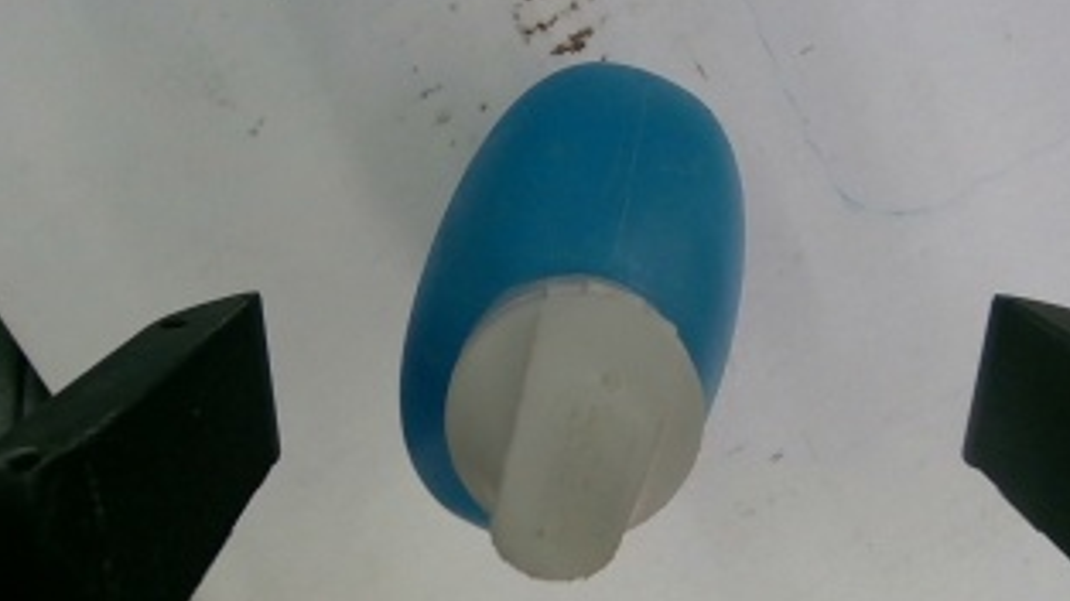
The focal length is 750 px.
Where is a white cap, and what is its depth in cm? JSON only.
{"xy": [579, 401], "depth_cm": 8.2}
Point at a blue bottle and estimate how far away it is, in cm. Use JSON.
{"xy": [572, 319], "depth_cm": 8.7}
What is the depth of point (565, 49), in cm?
26.6
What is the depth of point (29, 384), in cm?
36.4
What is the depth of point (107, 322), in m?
0.28
